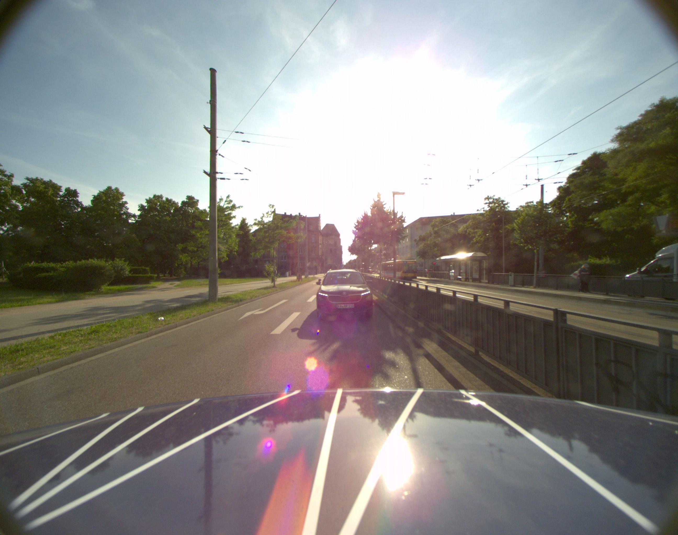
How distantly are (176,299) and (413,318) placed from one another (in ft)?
41.7

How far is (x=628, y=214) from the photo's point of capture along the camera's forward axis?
19944 millimetres

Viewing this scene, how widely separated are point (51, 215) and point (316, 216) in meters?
54.4

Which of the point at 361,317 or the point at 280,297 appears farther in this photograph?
the point at 280,297

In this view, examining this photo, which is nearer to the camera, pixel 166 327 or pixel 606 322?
pixel 166 327

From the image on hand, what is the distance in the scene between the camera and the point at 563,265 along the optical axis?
91.6 ft

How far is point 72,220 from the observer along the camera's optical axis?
24.9 metres

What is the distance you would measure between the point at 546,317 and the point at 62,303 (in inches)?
807

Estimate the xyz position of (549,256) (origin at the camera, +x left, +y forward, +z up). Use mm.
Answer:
(-25357, 28858, 1619)

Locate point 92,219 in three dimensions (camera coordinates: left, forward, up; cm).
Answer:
(3108, 2990, 641)

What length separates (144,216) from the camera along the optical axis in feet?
103

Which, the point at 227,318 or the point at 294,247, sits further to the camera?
the point at 294,247

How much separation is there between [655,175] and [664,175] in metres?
0.40

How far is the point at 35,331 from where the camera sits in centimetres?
635

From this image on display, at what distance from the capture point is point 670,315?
8001 mm

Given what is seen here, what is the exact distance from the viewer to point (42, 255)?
2456 cm

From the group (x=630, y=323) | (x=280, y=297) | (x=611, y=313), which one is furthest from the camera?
(x=280, y=297)

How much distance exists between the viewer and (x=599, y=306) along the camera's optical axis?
399 inches

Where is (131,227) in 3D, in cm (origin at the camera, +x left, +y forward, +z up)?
(2659, 3037, 548)

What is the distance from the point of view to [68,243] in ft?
99.9

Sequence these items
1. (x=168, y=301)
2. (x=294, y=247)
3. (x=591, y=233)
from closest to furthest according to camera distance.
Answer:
(x=168, y=301) → (x=591, y=233) → (x=294, y=247)

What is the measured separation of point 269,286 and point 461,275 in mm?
24588

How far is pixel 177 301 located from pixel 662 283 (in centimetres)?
2237
